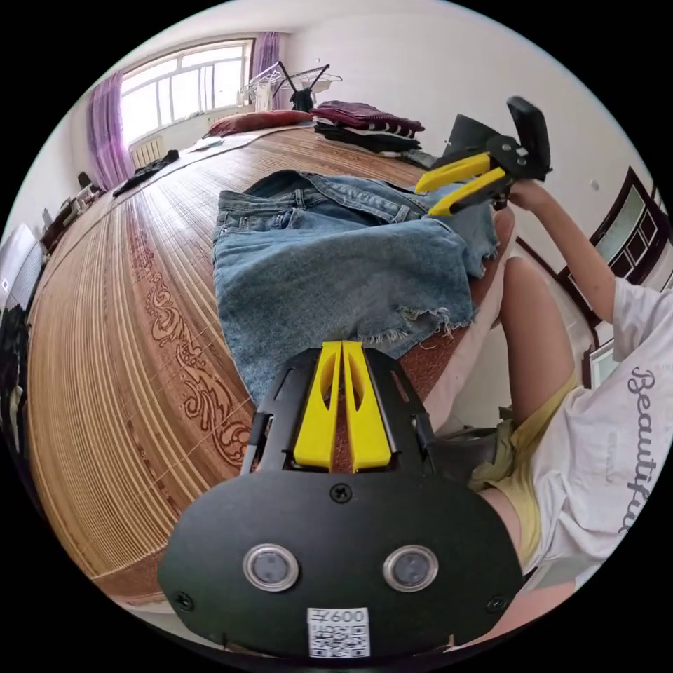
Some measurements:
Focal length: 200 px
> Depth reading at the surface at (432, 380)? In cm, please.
24.1
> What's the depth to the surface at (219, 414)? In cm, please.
19.1
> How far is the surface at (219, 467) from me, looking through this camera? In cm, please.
16.6
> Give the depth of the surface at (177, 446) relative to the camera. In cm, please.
16.6
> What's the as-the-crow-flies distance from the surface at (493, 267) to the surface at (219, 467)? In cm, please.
61.1
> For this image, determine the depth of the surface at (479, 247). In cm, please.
33.4
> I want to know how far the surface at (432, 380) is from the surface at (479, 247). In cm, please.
32.6
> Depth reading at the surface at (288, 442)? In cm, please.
6.7
